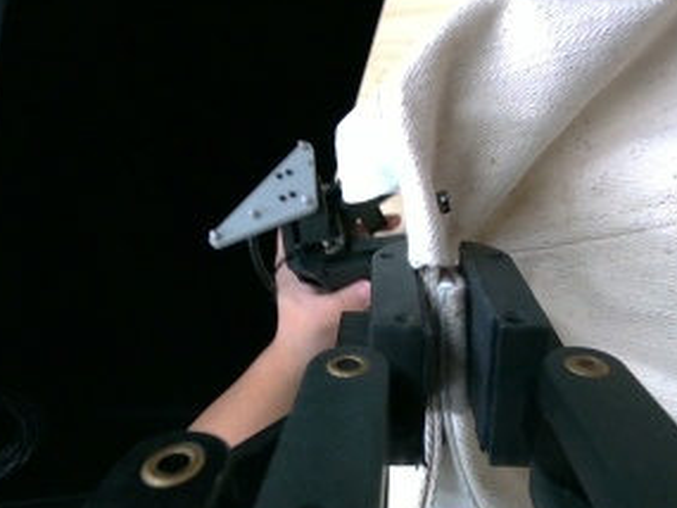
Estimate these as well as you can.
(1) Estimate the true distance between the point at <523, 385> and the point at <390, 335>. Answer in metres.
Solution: 0.021 m
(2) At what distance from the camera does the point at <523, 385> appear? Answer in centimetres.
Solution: 7.5 cm
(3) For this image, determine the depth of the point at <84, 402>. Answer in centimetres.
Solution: 125.3 cm
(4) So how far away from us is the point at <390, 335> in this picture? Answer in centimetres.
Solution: 7.9 cm
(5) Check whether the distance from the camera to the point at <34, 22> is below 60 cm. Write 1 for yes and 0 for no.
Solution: 0
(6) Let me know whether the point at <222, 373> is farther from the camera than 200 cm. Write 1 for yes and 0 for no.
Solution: 0
